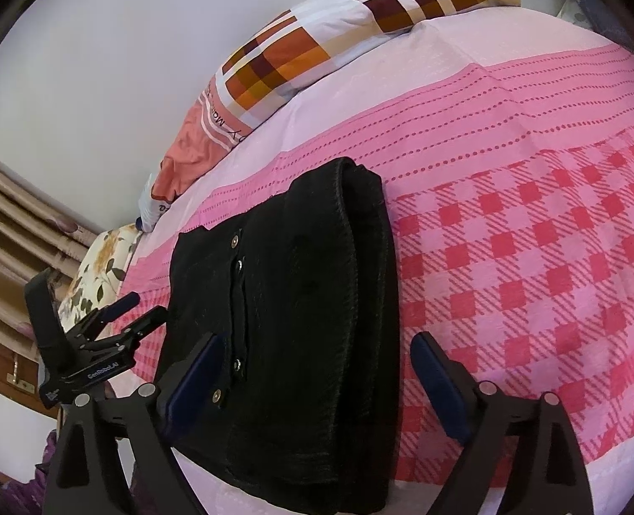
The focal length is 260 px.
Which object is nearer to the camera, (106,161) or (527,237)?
(527,237)

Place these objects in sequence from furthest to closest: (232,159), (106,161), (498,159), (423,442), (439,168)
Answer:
(106,161) > (232,159) > (439,168) > (498,159) > (423,442)

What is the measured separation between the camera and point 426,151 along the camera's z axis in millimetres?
159

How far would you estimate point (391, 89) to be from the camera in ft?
0.723

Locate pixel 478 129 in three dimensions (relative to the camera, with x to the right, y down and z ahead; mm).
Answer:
(112, -90, 137)

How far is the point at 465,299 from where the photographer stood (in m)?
0.107

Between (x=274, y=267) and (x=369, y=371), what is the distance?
71 millimetres

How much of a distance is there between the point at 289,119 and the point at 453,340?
1.155ft

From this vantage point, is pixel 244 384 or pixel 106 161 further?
pixel 106 161

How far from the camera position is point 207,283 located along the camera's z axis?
0.653 ft

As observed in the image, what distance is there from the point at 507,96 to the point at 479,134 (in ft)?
0.176

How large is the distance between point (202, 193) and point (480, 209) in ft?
1.502

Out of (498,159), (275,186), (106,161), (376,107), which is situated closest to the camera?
(498,159)

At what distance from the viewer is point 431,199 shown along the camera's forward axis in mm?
142

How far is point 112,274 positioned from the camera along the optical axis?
613 mm

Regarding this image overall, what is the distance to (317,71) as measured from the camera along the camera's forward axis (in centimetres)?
33.6

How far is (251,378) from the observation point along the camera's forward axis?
0.126m

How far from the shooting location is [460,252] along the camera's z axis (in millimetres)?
118

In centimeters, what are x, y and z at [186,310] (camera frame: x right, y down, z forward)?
(-12.1, 4.8, 21.4)

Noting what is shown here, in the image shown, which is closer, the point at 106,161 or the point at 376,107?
the point at 376,107

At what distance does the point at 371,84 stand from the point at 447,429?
32.1 centimetres

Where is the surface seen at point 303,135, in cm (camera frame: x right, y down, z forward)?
(-1.6, -14.5, 28.3)

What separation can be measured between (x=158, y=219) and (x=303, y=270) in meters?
0.685
